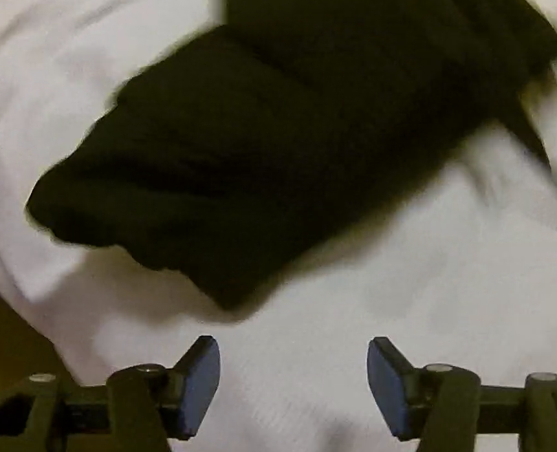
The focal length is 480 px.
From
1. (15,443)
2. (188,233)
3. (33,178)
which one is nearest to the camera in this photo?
(15,443)

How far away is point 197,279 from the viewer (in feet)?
0.730

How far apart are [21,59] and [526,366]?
0.411 m

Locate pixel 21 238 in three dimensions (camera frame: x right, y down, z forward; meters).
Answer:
(-0.156, 0.007, 0.264)

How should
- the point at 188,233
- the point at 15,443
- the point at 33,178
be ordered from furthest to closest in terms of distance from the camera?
the point at 33,178, the point at 188,233, the point at 15,443

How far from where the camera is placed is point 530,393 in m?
0.084

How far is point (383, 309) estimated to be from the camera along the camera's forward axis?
0.770 feet

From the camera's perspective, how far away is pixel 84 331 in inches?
9.49

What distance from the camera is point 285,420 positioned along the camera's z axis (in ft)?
0.701

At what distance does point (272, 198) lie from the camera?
22.7 centimetres

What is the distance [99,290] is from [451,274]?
0.188m

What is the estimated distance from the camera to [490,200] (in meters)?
0.261

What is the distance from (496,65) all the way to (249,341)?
216 millimetres

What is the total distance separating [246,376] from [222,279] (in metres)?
0.048

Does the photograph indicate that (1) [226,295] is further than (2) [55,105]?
No

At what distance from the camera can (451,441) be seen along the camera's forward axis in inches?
2.81

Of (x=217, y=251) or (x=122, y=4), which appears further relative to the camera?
(x=122, y=4)

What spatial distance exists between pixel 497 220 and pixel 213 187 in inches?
6.29

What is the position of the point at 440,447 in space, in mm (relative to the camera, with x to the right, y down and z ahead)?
(26, 36, 70)

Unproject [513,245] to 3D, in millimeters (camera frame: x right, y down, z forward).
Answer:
(133, 10, 250)

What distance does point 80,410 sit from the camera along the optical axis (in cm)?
8.8

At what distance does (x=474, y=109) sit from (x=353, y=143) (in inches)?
3.44

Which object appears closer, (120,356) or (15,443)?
(15,443)
